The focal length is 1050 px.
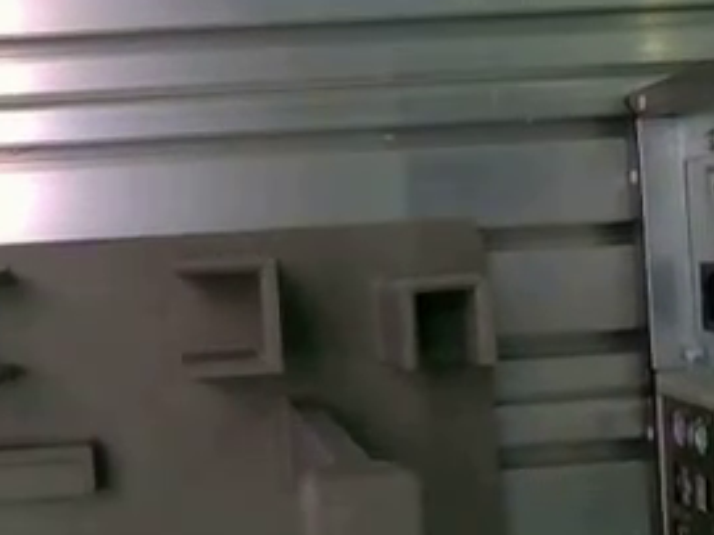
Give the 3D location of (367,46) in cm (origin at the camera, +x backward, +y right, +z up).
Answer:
(-38.6, 0.3, 8.2)

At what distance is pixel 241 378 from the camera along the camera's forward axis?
0.373 m

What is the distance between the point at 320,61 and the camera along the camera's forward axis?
383 millimetres

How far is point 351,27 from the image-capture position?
1.263 feet

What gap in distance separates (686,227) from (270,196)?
149mm

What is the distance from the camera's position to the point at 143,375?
36.7cm

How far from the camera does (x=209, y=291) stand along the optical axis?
370 millimetres

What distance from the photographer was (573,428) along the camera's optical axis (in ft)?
1.305

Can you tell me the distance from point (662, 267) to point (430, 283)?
0.324 ft

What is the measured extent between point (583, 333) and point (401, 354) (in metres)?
0.088

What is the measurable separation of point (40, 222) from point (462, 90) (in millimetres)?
162

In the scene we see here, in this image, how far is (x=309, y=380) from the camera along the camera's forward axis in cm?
37.7

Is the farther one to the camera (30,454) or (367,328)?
(367,328)

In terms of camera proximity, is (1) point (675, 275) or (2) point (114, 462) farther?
(1) point (675, 275)

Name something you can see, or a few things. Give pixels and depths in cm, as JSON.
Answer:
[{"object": "grey holder", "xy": [175, 425], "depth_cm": 36.9}]

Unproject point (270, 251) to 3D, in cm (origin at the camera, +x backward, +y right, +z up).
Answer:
(-37.6, -3.2, 0.6)

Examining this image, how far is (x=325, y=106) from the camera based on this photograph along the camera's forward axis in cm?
38.4
